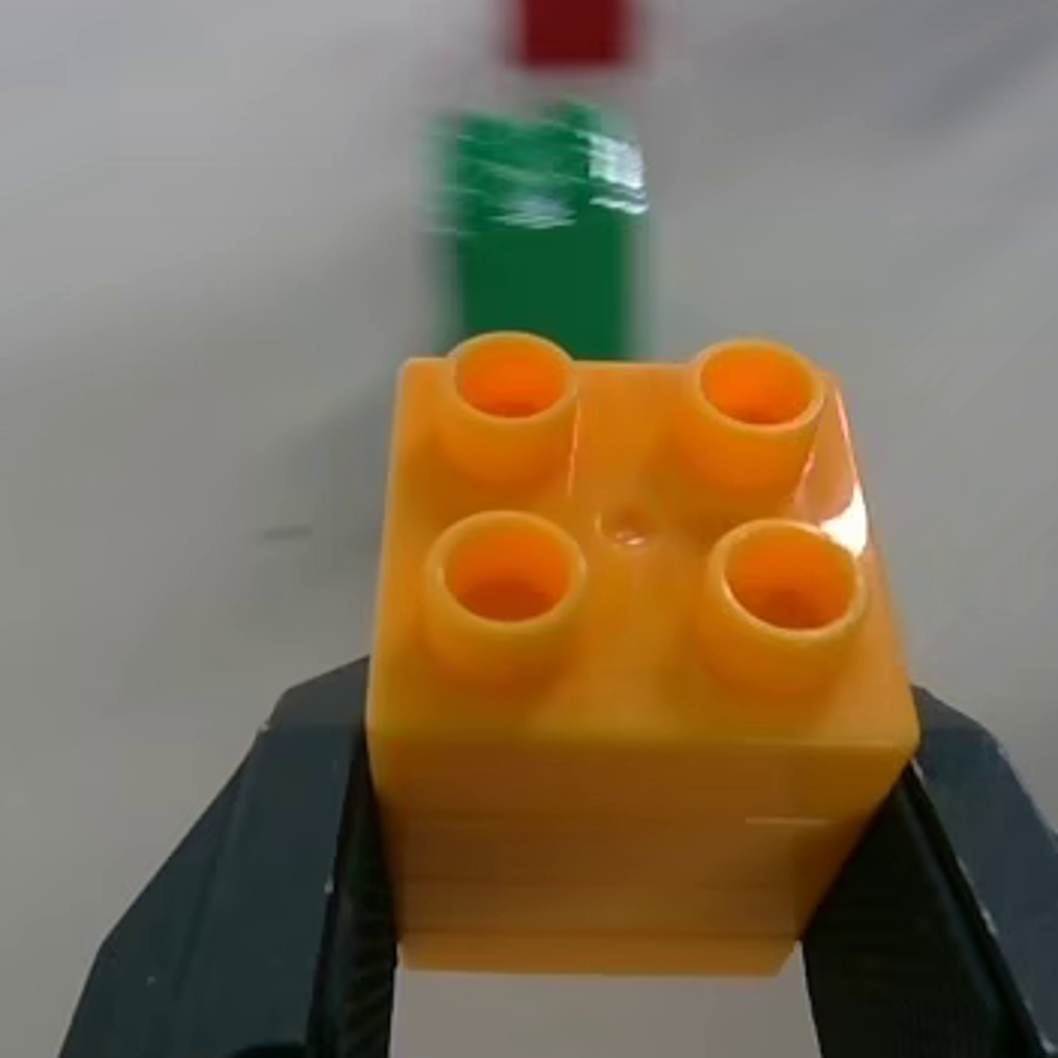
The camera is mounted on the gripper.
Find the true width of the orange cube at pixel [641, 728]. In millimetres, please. approx. 33 millimetres
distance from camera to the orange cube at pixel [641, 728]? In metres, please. approx. 0.071 metres
